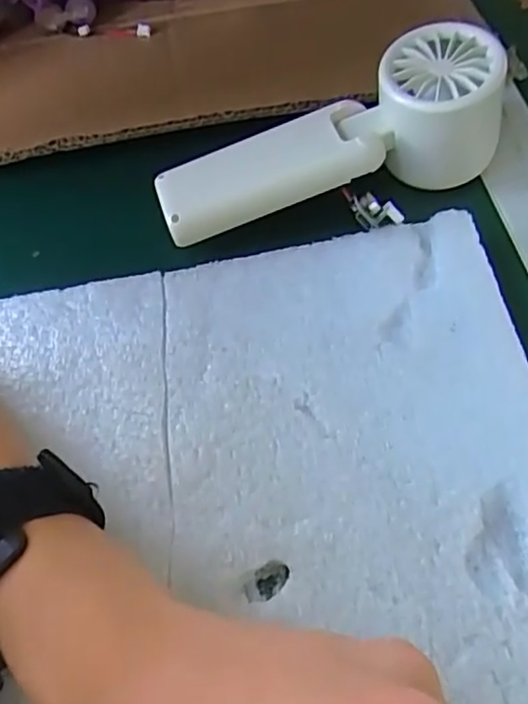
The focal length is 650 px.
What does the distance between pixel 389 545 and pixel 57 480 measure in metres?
0.115

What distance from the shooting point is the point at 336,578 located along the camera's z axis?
0.229m

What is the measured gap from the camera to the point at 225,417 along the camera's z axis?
0.258 meters

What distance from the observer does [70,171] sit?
338mm

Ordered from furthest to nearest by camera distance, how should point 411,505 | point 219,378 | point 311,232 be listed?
1. point 311,232
2. point 219,378
3. point 411,505

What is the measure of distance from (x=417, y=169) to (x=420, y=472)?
151 mm

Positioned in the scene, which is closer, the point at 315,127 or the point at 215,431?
the point at 215,431

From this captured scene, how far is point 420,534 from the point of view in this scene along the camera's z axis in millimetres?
234

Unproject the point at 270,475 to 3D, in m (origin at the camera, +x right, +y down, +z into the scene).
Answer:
(0.002, 0.046, 0.246)

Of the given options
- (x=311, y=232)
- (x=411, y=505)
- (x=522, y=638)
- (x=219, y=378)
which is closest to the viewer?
(x=522, y=638)

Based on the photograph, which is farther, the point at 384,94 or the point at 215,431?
the point at 384,94

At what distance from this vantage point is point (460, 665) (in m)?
0.214

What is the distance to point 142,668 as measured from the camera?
159 mm

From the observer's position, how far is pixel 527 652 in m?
0.212

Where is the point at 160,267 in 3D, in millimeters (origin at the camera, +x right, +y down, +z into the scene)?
(-47, -38, 295)

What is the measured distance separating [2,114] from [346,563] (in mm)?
291

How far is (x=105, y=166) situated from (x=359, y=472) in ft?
0.677

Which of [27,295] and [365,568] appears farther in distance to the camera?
[27,295]

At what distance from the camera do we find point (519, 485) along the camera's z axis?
0.784 ft

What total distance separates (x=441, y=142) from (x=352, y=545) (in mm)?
181

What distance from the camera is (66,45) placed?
387mm

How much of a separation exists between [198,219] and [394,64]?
0.366 feet

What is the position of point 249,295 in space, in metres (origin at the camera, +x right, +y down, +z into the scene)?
(-0.006, -0.025, 0.284)
